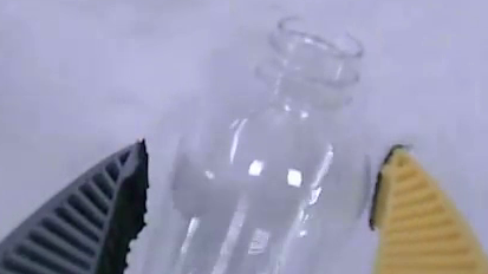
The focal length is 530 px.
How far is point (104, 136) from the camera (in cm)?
15.7
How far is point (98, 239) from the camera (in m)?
0.099
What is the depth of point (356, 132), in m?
0.147
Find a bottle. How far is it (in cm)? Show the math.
Position in the image: (266, 197)
Opposite edges: (172, 170), (343, 240)
Span in the image = √((343 − 172)² + (240 − 170)²) = 185 px
True span ≈ 5.6 cm
Depth = focal length × true span ÷ span in the image = 530 × 5.6 ÷ 185 = 16.0 cm
